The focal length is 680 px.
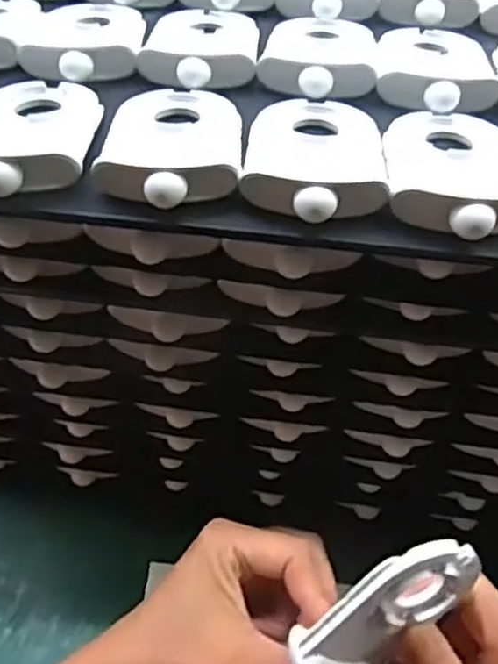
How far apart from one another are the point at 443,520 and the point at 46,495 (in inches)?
9.86

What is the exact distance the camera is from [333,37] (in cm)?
35.6

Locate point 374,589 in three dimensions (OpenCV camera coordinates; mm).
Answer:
(49, 99, 276)

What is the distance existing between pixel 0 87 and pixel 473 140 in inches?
8.71

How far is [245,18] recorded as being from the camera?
0.363 meters

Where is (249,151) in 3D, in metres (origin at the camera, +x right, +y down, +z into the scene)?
(0.000, -0.077, 0.278)

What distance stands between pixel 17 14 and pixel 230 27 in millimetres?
116

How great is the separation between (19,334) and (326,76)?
0.200m

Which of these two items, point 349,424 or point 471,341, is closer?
point 471,341

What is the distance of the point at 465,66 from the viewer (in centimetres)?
33.1

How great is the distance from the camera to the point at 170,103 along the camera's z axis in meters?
0.306

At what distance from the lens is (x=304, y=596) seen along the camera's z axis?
1.043 feet

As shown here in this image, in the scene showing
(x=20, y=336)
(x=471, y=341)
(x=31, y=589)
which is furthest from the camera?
(x=31, y=589)

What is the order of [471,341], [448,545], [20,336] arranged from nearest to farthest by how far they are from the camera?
[448,545], [471,341], [20,336]

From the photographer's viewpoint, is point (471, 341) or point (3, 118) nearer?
point (3, 118)

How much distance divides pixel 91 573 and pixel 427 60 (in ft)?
1.148

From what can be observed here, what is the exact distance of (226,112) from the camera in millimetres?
302

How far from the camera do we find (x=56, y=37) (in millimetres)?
327

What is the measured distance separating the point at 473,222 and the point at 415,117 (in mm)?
81

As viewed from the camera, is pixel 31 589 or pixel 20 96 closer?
pixel 20 96

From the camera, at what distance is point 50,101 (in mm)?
304

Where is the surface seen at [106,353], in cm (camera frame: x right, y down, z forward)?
(-7.6, 1.0, 36.7)

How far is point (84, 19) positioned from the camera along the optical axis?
1.149 ft
